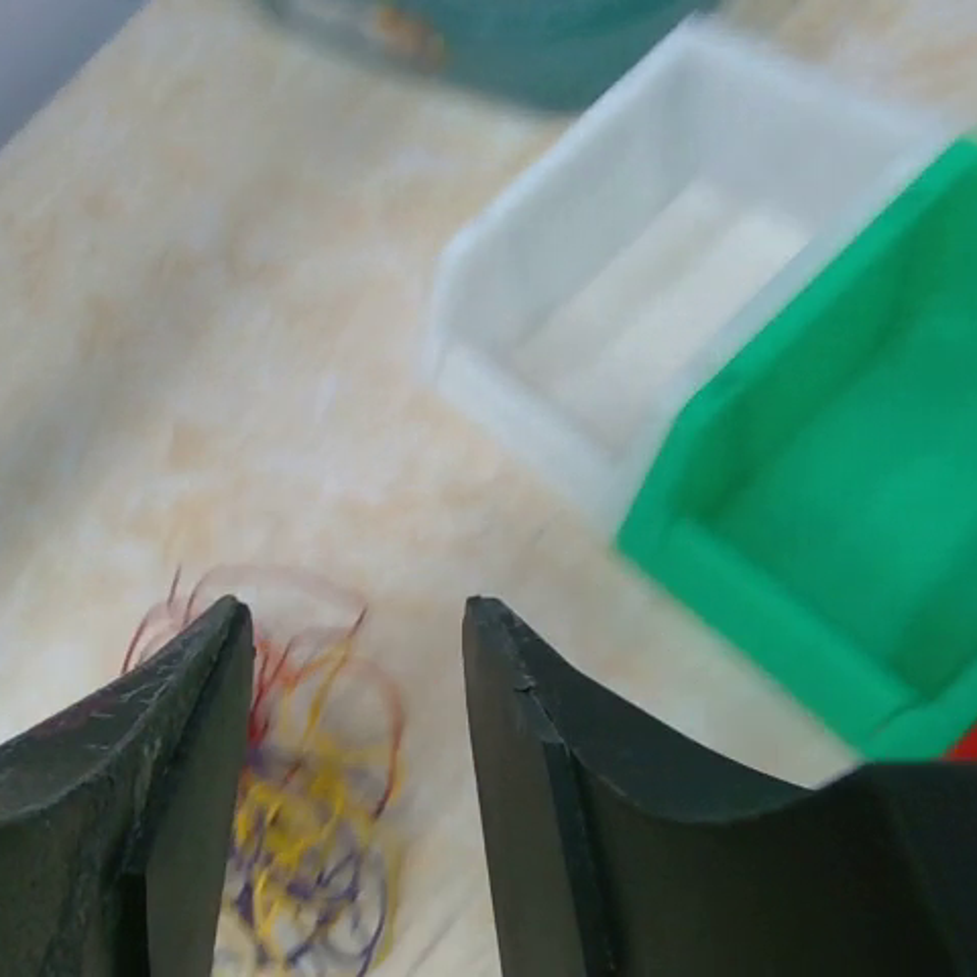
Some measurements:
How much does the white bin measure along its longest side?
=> Around 18.2cm.
